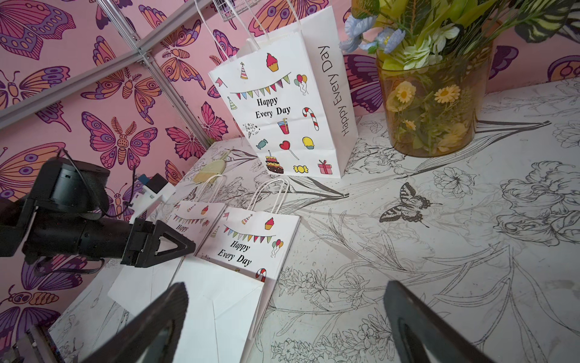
Q: How far is the fingertip position from the bag seen at 269,85?
A: 34.1 cm
